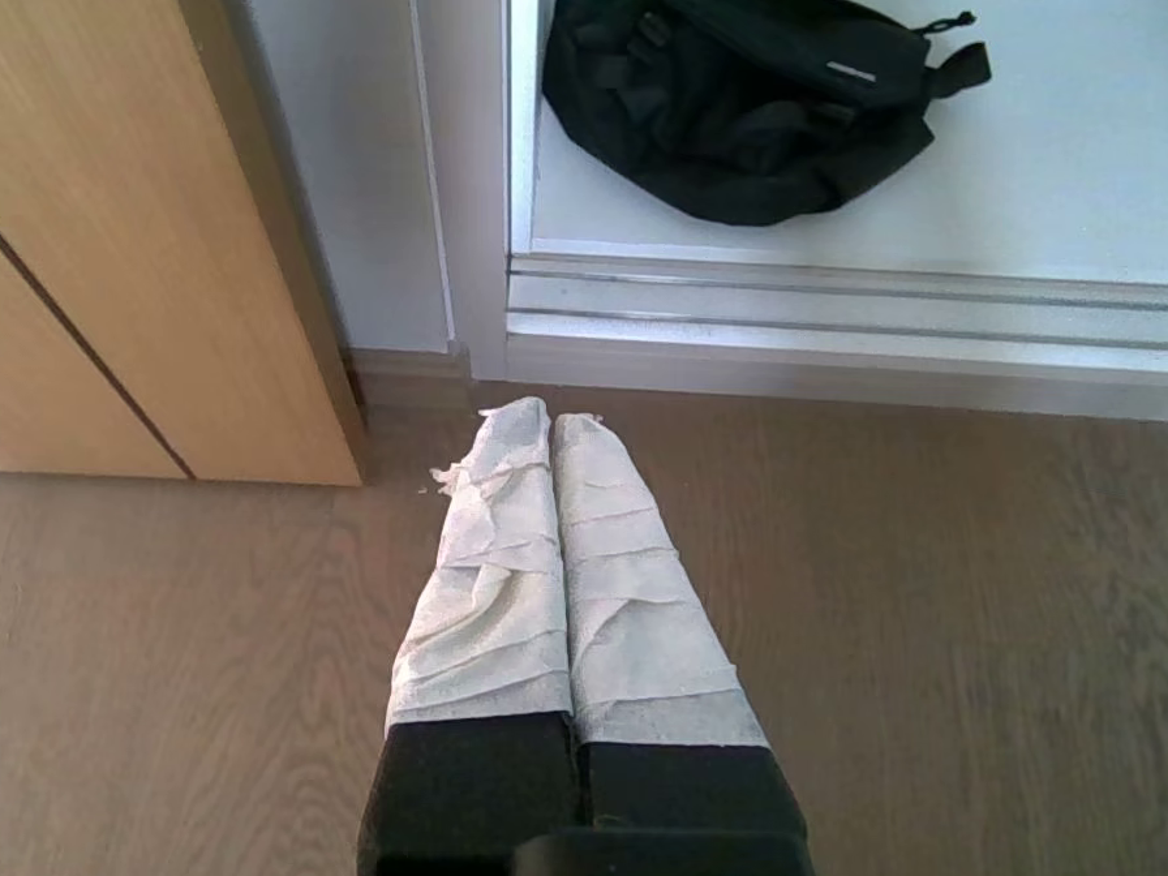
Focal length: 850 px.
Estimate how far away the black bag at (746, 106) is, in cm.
79.1
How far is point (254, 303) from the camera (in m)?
0.506
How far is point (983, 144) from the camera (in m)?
0.828
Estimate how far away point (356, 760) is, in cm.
68.2
